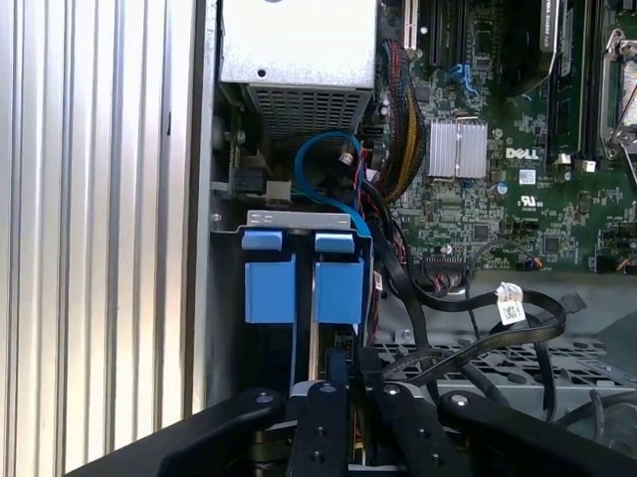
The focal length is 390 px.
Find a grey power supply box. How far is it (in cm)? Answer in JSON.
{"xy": [299, 40], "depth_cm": 15.7}
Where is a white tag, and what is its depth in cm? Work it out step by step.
Location: (509, 302)
Edge pixels: (496, 304), (521, 302)
Apparent span = sqrt((521 - 496)**2 + (304 - 302)**2) = 25 px
Physical span ~ 1.2 cm
Depth = focal length * physical span / apparent span = 390 * 1.2 / 25 = 18.7 cm
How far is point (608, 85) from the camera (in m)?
0.303
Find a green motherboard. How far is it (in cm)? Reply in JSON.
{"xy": [497, 149], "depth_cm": 30.4}
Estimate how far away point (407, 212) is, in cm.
30.4
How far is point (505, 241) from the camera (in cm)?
30.6
